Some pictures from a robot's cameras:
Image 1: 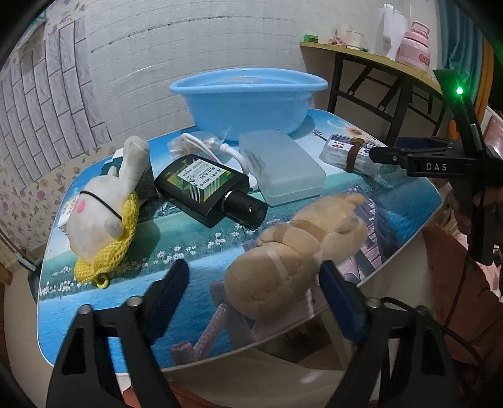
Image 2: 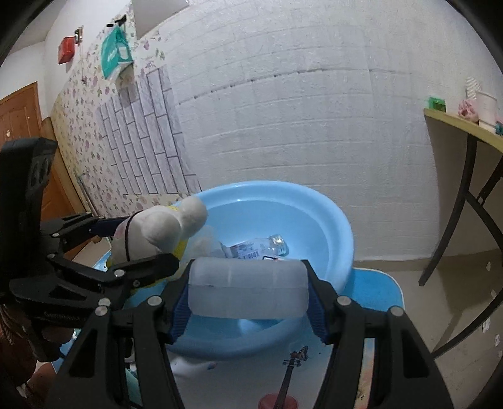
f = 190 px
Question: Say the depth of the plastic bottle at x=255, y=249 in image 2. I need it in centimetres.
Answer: 25.5 centimeters.

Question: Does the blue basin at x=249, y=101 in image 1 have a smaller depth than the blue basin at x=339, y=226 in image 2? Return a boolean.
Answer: False

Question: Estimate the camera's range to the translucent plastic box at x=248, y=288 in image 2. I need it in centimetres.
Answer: 10.0 centimeters.

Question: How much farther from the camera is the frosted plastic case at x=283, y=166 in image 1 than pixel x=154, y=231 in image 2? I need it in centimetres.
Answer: 6.9 centimeters.

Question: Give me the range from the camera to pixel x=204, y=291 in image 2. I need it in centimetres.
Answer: 9.8 centimeters.

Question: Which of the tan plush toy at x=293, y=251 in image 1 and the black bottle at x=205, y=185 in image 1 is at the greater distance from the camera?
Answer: The black bottle.

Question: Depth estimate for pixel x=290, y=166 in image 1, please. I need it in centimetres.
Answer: 18.0 centimeters.

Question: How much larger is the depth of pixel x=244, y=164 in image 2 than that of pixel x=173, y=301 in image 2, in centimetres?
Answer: 61.1 centimeters.

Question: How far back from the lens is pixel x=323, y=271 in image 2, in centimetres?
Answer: 16.0 centimeters.

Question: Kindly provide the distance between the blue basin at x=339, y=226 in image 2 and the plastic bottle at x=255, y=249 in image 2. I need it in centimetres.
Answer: 12.3 centimeters.

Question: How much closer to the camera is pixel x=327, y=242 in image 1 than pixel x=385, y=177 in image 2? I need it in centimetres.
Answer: 42.3 centimeters.

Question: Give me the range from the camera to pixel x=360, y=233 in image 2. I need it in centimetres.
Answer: 68.1 centimeters.

